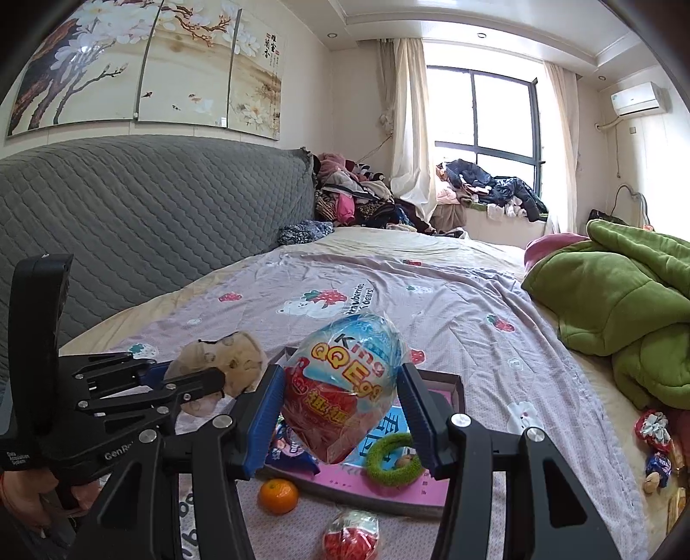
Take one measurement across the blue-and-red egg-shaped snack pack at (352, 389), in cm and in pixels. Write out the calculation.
True size: about 5.3 cm
Opposite edges: (301, 341), (383, 418)
Apparent size = sqrt((383 - 301)^2 + (418 - 341)^2) = 112 px
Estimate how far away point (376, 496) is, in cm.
22.6
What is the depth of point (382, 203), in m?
1.990
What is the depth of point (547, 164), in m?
2.181
